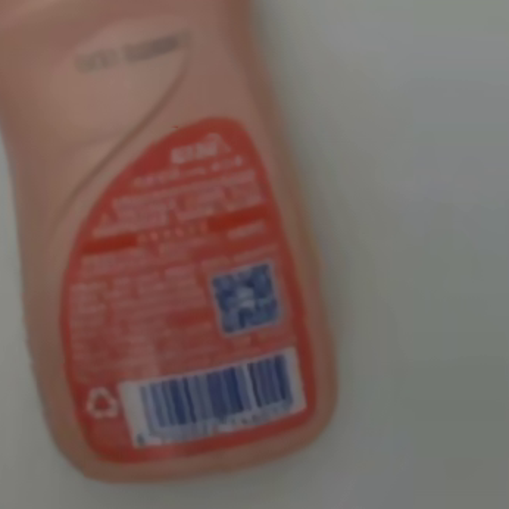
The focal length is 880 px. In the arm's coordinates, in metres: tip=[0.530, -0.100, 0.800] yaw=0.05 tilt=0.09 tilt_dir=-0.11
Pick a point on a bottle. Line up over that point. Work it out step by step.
Bottle: pixel (159, 231)
Spot straight below the gripper: (229, 347)
Error right in the picture ≈ -0.012 m
Error up in the picture ≈ 0.020 m
Picture right, in the arm's axes = (cos(yaw), sin(yaw)) = (cos(0.05), sin(0.05)) = (0.999, 0.050)
Picture up, in the arm's axes = (-sin(yaw), cos(yaw)) = (-0.050, 0.999)
Move = error right * picture right + error up * picture up = -0.012 * (0.999, 0.050) + 0.020 * (-0.050, 0.999) = (-0.013, 0.019) m
Goal = tip + move = (0.530, -0.100) + (-0.013, 0.019) = (0.517, -0.081) m
Distance to move = sqrt((-0.013)^2 + 0.019^2) = 0.023 m
Lined up before the move (within 0.02 m)? 0.023 >= 0.02, so no
